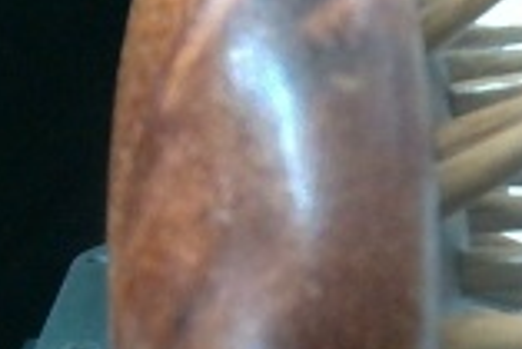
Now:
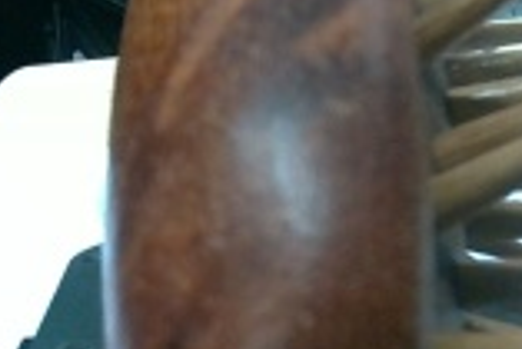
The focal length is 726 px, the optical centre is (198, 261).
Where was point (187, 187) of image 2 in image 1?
moved
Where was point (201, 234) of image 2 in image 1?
moved
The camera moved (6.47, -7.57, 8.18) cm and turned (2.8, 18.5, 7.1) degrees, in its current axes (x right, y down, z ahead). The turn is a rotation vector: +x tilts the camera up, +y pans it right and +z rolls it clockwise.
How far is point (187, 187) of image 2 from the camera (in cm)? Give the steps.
Match in image 1: it moved, so can't triangulate
Estimated depth ~ 5.1 cm
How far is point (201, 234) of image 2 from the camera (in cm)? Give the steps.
Match in image 1: it moved, so can't triangulate
Estimated depth ~ 5.0 cm
